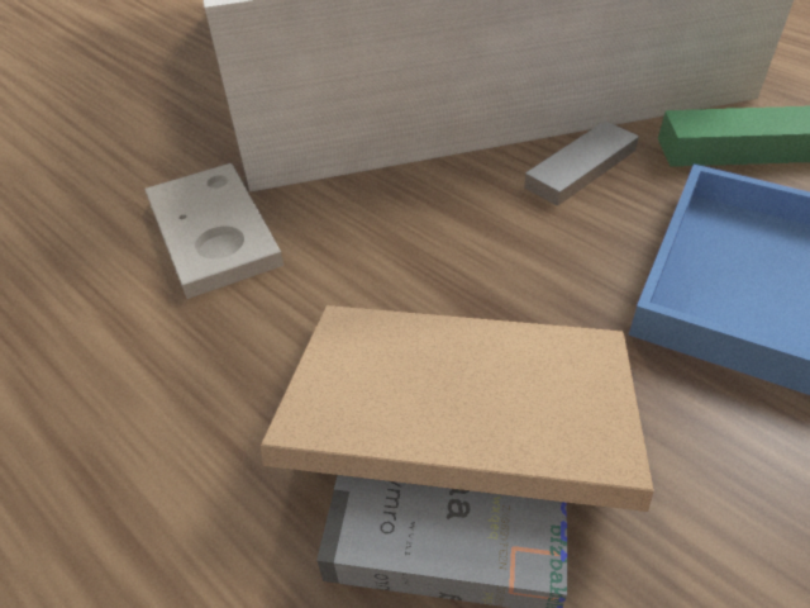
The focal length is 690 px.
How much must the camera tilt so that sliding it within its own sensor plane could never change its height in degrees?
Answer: 44
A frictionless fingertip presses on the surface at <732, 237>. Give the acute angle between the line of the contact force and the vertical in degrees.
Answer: 0
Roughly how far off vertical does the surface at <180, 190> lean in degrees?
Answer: 90
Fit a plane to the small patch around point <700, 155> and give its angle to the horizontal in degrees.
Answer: 90
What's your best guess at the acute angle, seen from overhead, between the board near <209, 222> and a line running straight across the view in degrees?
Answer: 64
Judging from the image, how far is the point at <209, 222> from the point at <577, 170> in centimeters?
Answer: 20.2
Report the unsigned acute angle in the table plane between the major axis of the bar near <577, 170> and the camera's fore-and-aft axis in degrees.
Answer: 49
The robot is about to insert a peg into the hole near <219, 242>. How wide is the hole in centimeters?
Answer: 2.5
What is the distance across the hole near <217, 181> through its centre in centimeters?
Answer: 1.2
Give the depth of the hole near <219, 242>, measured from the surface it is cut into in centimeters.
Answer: 0.6
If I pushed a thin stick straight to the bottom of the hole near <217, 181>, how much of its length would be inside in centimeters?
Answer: 0.4
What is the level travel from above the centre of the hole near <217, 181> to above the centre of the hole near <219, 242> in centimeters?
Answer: 5.2
